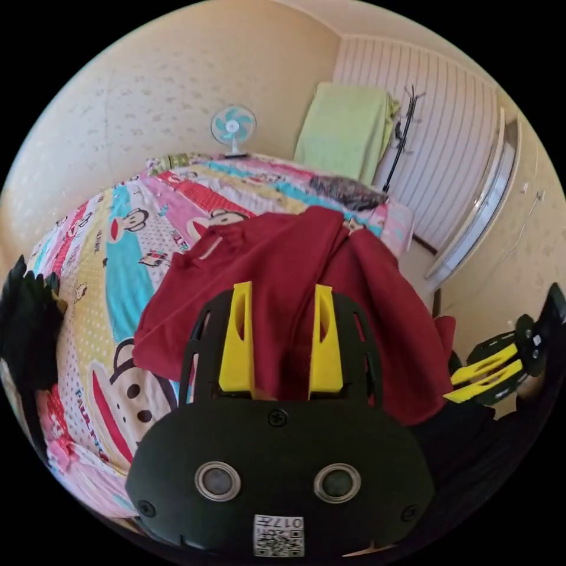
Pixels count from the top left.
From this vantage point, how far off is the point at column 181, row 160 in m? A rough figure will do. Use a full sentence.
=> The point at column 181, row 160 has a depth from the camera of 1.05 meters.
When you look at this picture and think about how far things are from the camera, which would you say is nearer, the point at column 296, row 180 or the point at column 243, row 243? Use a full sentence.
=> Of the two, the point at column 296, row 180 and the point at column 243, row 243, the one nearest the camera is the point at column 243, row 243.
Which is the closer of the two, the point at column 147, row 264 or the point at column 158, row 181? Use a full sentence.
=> Comparing the point at column 147, row 264 with the point at column 158, row 181, the nearer to the camera is the point at column 147, row 264.
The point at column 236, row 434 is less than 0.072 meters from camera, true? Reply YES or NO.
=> YES
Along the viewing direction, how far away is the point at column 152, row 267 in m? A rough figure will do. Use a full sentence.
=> From where the picture was taken, the point at column 152, row 267 is about 0.35 meters away.
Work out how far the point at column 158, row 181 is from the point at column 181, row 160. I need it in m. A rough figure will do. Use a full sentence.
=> In the real scene, the point at column 158, row 181 and the point at column 181, row 160 are separated by 0.43 meters, point to point.
